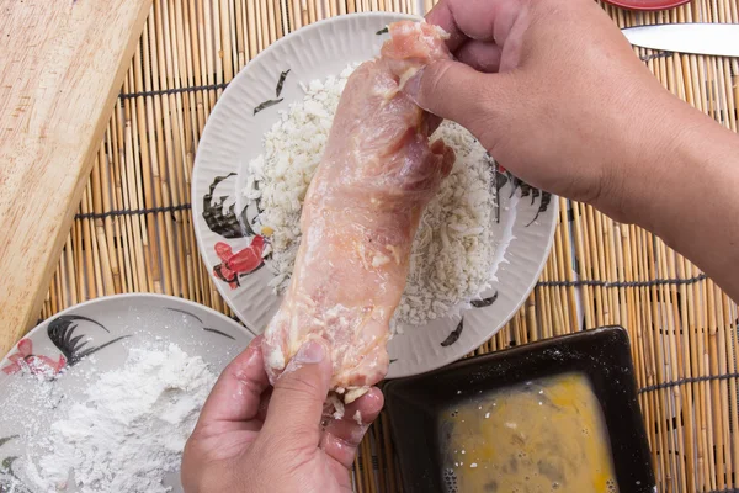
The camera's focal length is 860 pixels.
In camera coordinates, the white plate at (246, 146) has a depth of 0.483 meters.
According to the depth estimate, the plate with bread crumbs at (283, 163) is 0.474 meters from the camera.
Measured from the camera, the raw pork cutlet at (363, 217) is 0.419 meters away.
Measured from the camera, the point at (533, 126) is 0.380 meters away.
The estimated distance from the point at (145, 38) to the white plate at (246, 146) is 0.100 meters.
